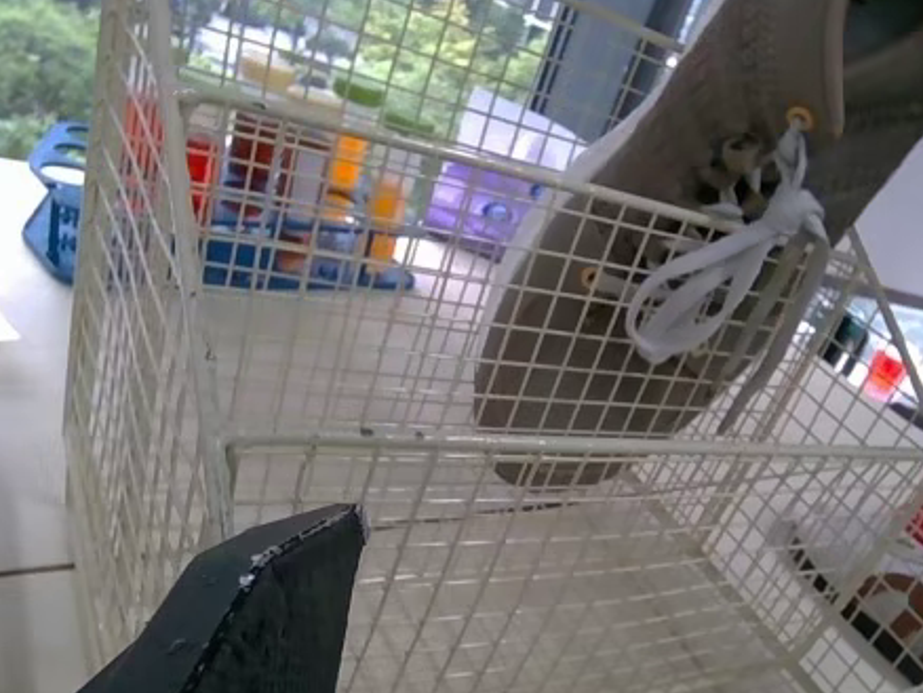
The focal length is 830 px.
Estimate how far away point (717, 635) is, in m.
0.384
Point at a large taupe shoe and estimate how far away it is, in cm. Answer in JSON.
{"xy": [814, 60], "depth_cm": 22.4}
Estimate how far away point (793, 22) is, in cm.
22.3
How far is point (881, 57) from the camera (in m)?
0.234
